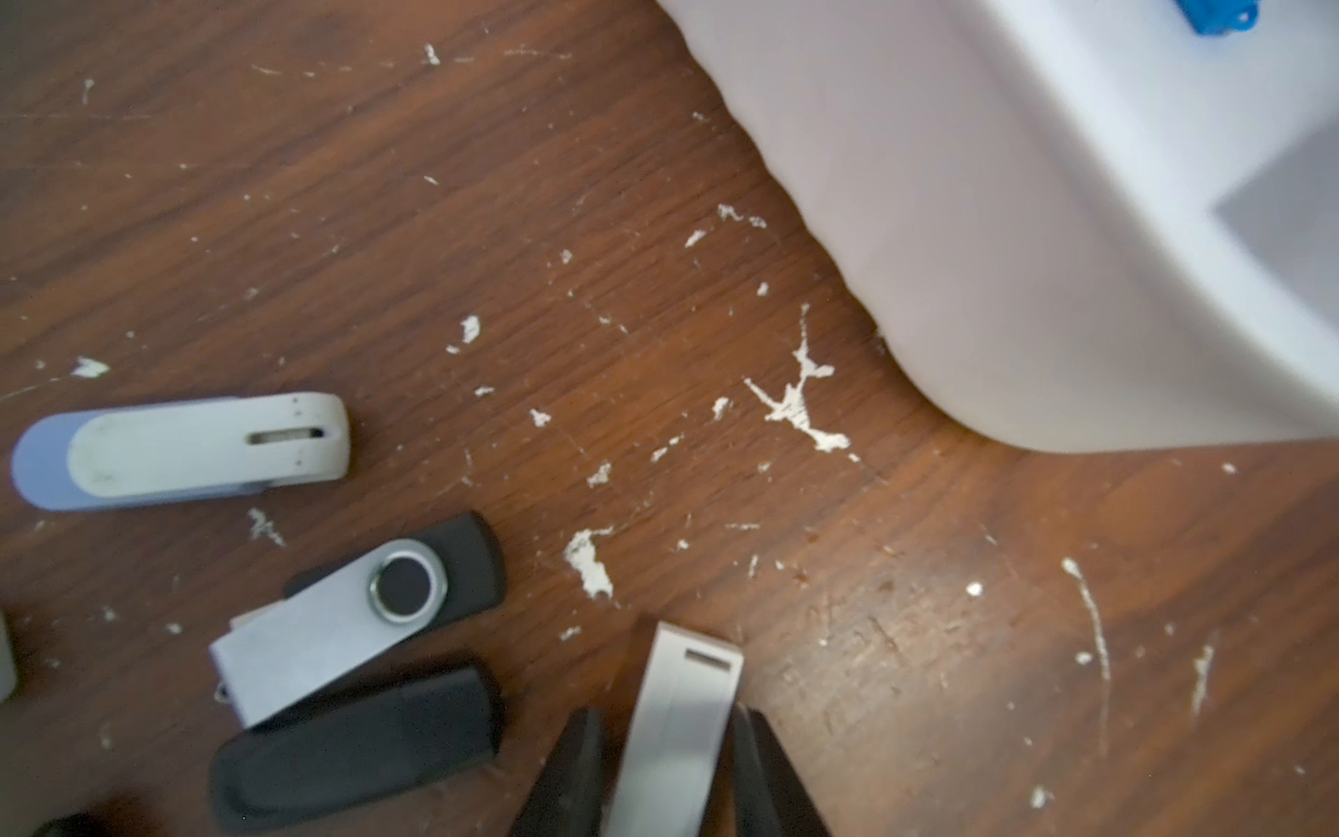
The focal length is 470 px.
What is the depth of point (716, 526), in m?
0.102
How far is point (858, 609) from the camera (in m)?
0.102
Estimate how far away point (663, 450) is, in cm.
10.4
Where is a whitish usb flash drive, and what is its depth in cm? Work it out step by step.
Location: (150, 455)
Opposite edges: (175, 402), (184, 499)
Size in pixels = √((184 - 175)² + (499 - 402)²) = 97 px
Actual size ≈ 1.7 cm
Distance = focal length × actual size / size in pixels = 470 × 1.7 / 97 = 8.2 cm
